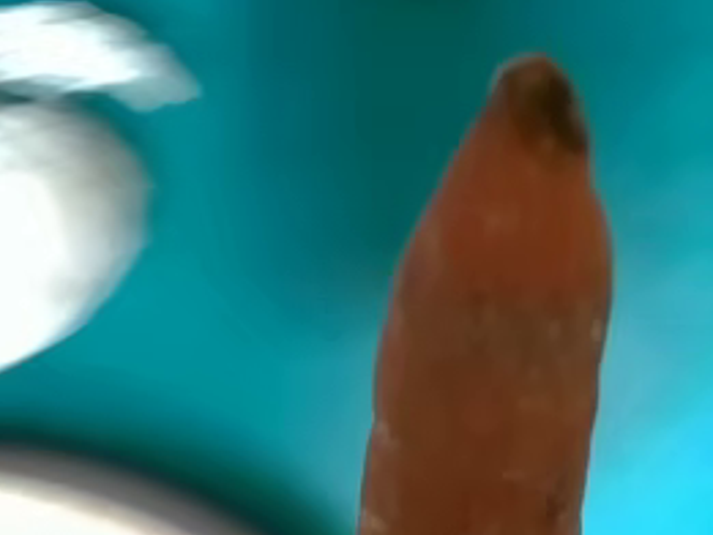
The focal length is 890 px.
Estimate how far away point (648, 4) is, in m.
0.140
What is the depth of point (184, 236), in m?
0.166
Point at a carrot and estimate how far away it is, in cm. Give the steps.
Pixel: (493, 342)
Edges: (371, 431), (589, 452)
Apparent span = sqrt((589 - 371)^2 + (452 - 431)^2) = 219 px
True span: about 1.9 cm
Distance = focal length * true span / apparent span = 890 * 1.9 / 219 = 7.7 cm
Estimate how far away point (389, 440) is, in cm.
7.6
